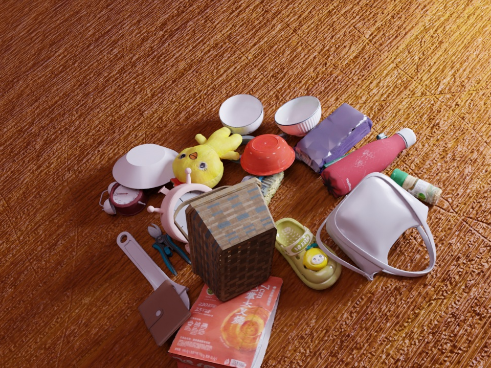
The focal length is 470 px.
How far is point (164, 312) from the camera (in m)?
0.926
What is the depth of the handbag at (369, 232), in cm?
95.6
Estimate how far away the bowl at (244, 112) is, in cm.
120.8
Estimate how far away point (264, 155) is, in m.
1.070
